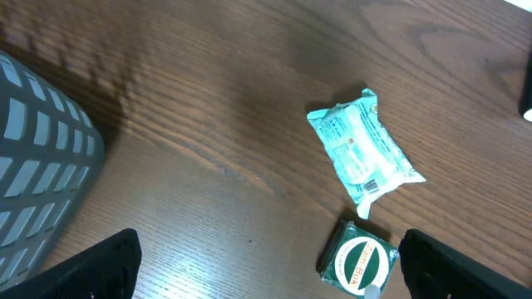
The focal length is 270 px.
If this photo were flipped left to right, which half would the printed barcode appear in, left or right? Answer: left
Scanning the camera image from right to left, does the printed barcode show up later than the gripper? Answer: no
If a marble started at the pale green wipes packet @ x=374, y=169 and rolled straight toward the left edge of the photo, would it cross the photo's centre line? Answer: yes
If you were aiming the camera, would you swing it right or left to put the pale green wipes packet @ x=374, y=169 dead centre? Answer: right
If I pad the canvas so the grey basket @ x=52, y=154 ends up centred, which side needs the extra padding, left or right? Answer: left
